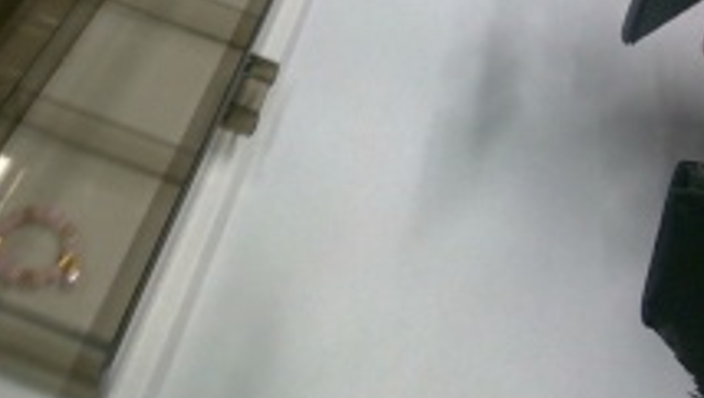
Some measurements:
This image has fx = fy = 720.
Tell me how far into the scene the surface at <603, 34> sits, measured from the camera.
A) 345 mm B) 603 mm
A
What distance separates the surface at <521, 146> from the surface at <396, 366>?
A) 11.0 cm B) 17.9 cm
A
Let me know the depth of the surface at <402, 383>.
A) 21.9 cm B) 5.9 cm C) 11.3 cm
A
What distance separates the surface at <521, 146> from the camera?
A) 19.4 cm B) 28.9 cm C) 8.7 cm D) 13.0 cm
B
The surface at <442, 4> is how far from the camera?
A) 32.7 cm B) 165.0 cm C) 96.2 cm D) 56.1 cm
A
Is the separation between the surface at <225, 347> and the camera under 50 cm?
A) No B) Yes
B
